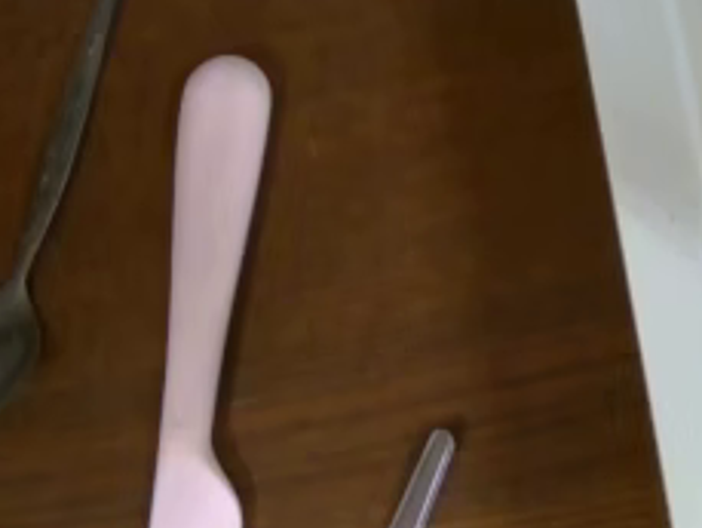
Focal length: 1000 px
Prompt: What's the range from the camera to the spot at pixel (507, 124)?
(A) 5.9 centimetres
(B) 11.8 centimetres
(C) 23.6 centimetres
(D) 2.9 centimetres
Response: C

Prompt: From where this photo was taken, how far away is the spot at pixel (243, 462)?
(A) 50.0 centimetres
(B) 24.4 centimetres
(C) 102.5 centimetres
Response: B

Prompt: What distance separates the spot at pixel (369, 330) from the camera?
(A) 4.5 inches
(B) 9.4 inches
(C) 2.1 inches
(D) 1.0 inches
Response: B

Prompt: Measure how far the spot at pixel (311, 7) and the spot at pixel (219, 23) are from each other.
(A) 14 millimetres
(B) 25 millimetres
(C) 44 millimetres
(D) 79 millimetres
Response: B

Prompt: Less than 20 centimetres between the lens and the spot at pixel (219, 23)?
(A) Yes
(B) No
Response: B

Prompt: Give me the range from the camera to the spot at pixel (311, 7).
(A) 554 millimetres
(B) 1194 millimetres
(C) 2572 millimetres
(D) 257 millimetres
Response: D

